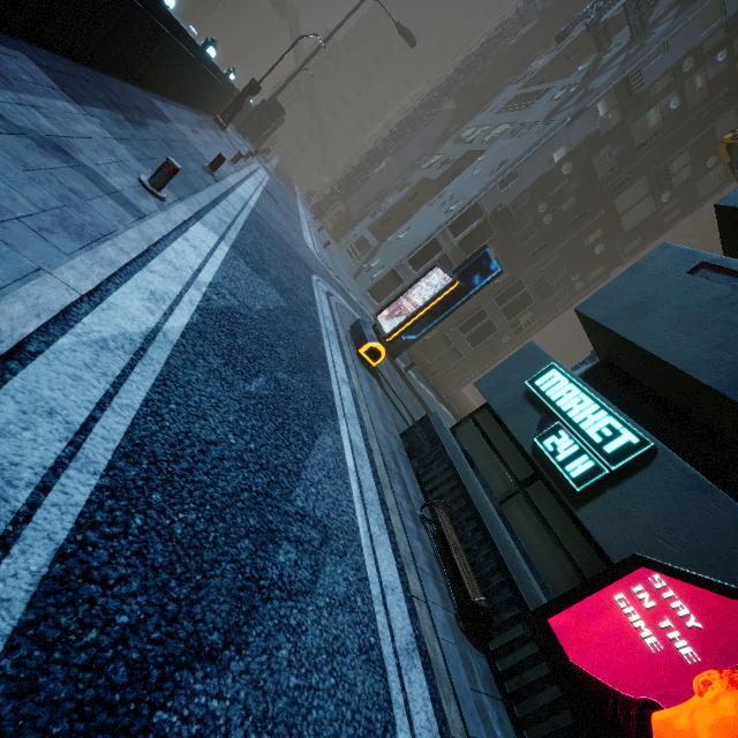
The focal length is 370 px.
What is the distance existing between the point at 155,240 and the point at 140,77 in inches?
341

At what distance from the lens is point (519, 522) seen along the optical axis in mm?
5926

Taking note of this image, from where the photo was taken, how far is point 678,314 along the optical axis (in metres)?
6.01

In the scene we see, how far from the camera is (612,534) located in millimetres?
4746

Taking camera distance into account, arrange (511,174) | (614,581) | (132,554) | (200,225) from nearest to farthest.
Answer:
1. (132,554)
2. (614,581)
3. (200,225)
4. (511,174)

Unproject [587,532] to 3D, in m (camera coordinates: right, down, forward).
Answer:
(3.07, 2.29, 5.18)

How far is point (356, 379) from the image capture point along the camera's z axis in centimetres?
868

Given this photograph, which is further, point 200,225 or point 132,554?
point 200,225

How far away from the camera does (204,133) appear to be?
14.5 metres

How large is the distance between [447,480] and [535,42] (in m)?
40.9

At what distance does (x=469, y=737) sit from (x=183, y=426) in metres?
3.92

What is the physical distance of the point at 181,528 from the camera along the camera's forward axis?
8.29 ft

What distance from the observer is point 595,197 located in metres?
23.6

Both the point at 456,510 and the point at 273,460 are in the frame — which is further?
the point at 456,510

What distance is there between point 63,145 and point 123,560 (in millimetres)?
5337

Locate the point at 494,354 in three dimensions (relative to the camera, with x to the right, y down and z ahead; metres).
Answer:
(9.62, -1.11, 28.36)

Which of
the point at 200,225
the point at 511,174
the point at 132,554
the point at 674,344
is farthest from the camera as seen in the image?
the point at 511,174

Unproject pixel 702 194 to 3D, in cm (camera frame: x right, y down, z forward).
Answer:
(2294, -1201, 2536)

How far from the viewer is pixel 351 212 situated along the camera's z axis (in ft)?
125

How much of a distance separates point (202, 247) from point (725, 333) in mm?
8231

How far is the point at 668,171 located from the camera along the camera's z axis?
72.2 feet

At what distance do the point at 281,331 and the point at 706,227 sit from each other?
6319cm

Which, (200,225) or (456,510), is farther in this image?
(200,225)
